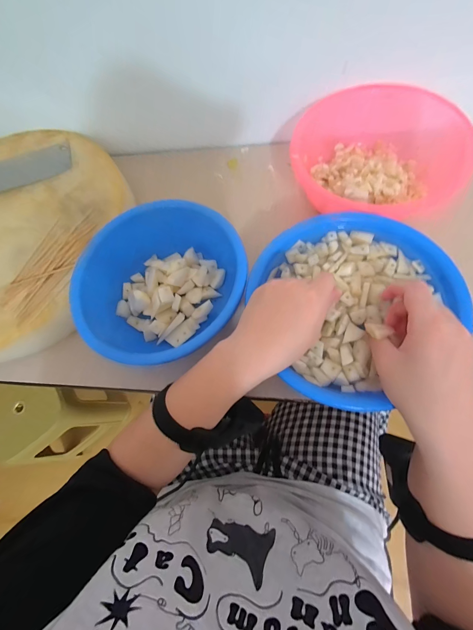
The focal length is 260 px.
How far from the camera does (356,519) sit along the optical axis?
0.39 m

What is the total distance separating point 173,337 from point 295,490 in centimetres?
30.0

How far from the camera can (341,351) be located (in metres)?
0.28

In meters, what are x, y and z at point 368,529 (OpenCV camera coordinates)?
(0.199, 0.324, 0.393)

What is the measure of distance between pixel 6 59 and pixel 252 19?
1005 mm

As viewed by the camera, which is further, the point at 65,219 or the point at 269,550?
the point at 65,219

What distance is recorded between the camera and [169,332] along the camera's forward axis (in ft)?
1.19

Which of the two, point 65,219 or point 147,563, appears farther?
point 65,219

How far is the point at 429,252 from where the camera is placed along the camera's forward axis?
290 mm

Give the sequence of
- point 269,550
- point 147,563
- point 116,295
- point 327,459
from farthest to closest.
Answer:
1. point 327,459
2. point 116,295
3. point 269,550
4. point 147,563

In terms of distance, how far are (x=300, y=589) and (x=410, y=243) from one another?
0.36 m

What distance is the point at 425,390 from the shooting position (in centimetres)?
20.3

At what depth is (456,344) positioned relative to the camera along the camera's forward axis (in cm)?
20.0

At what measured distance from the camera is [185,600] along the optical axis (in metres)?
0.19

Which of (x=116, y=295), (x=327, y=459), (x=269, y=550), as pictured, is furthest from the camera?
(x=327, y=459)

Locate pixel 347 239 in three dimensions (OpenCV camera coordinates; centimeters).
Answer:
(13.6, -9.3, 32.0)

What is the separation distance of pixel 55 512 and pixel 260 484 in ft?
0.89

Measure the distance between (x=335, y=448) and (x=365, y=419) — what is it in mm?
84

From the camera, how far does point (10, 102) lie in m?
1.09

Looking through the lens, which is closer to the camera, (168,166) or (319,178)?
(319,178)

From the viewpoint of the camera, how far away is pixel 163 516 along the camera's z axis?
0.25m

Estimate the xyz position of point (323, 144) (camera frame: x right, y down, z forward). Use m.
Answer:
(0.143, -0.280, 0.426)

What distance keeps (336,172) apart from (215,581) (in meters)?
0.52
